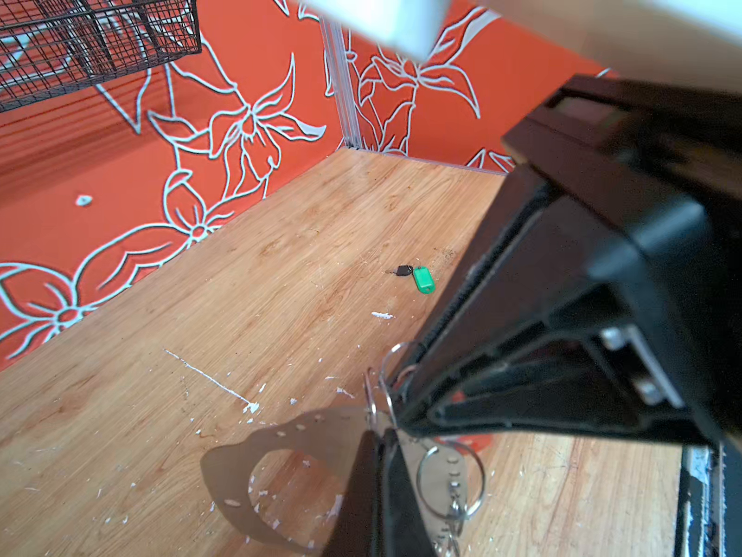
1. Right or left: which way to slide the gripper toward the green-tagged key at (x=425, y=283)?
right
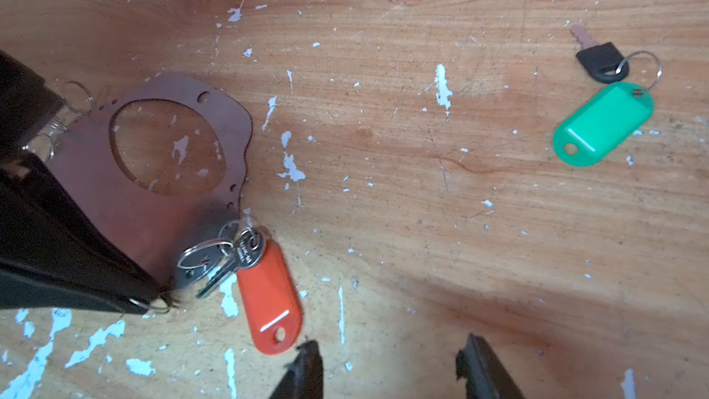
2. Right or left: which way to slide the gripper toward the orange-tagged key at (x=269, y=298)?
left
